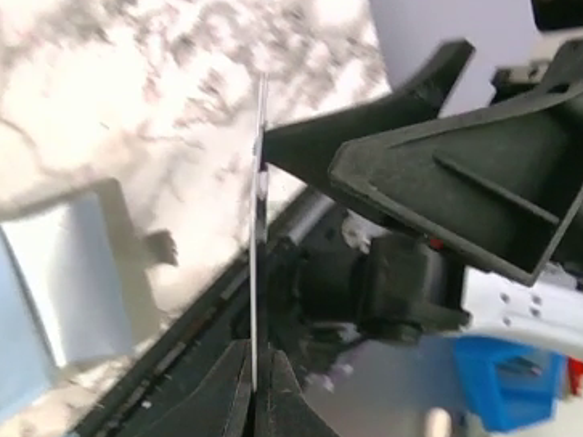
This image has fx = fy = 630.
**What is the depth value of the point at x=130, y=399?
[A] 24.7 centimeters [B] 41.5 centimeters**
[B]

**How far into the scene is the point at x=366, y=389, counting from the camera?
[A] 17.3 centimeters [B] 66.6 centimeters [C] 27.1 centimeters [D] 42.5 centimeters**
[B]

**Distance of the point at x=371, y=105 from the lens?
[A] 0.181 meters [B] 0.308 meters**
[B]

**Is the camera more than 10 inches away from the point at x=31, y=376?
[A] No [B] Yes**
[B]

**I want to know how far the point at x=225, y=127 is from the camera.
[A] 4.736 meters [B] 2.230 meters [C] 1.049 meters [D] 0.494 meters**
[D]

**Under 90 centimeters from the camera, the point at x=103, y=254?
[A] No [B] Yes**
[B]

